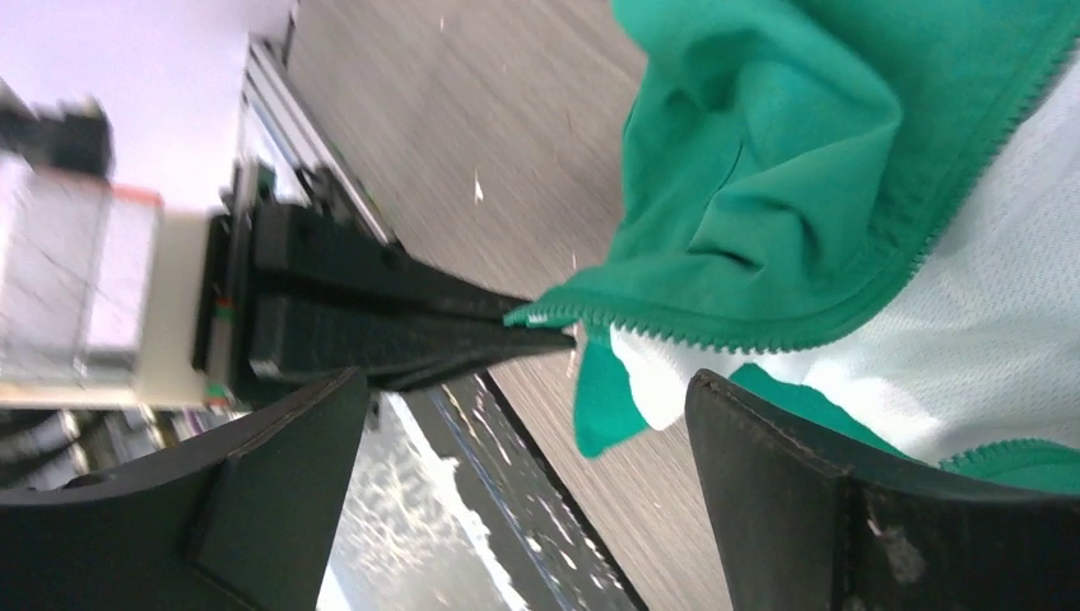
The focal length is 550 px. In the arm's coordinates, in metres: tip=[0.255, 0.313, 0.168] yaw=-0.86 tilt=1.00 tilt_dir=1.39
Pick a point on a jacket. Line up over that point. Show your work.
Jacket: at (790, 166)
Going straight down, the gripper lands at: (663, 339)
Gap right in the image: about 0.043 m
Gap up in the image: about 0.058 m
Image right, in the arm's axes = (cos(yaw), sin(yaw)) = (cos(-0.86), sin(-0.86)) = (0.652, -0.758)
Image up, in the arm's axes = (-sin(yaw), cos(yaw)) = (0.758, 0.652)
Move = gap right * image right + gap up * image up = 0.043 * (0.652, -0.758) + 0.058 * (0.758, 0.652) = (0.072, 0.005) m
Target = tip + move = (0.255, 0.313) + (0.072, 0.005) = (0.327, 0.318) m
Length of the move = sqrt(0.072^2 + 0.005^2) = 0.072 m
Lined up to begin with (within 0.02 m)? 0.072 >= 0.02, so no
